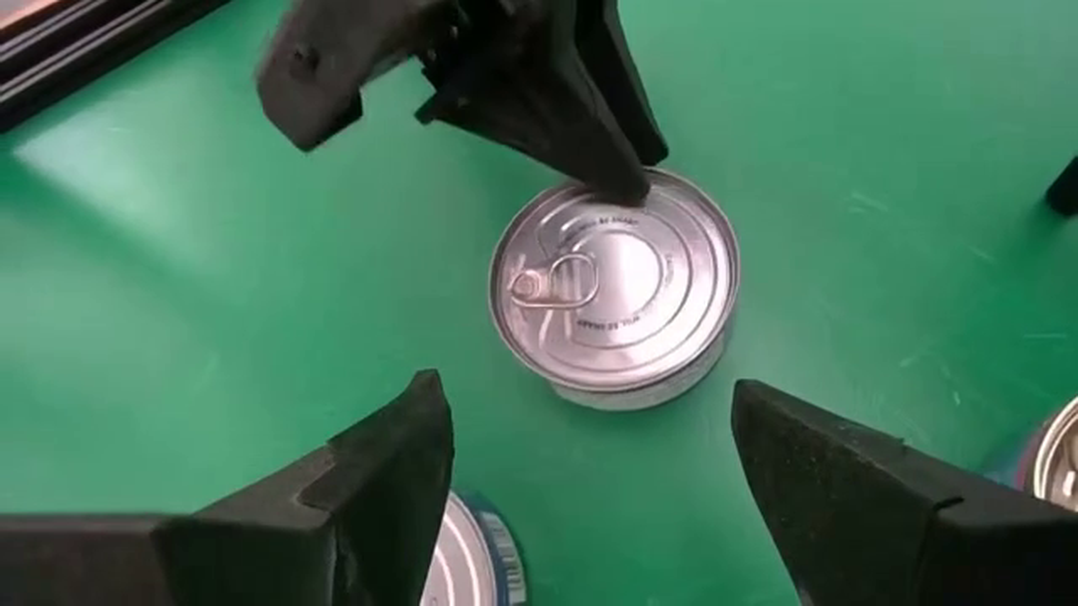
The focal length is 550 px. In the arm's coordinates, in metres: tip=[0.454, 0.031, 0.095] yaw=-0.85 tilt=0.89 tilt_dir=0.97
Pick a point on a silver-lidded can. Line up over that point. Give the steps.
Silver-lidded can: at (615, 276)
Going straight down, the gripper lands at: (655, 484)
Gap right in the picture: about -0.003 m
Gap up in the picture: about 0.057 m
Picture right, in the arm's axes = (cos(yaw), sin(yaw)) = (cos(-0.85), sin(-0.85)) = (0.660, -0.751)
Picture up, in the arm's axes = (-sin(yaw), cos(yaw)) = (0.751, 0.660)
Move = gap right * picture right + gap up * picture up = -0.003 * (0.660, -0.751) + 0.057 * (0.751, 0.660) = (0.041, 0.040) m
New position = tip + move = (0.454, 0.031) + (0.041, 0.040) = (0.495, 0.071) m
Length of the move = sqrt(0.041^2 + 0.040^2) = 0.057 m
Lined up already (within 0.02 m)? 0.057 >= 0.02, so no
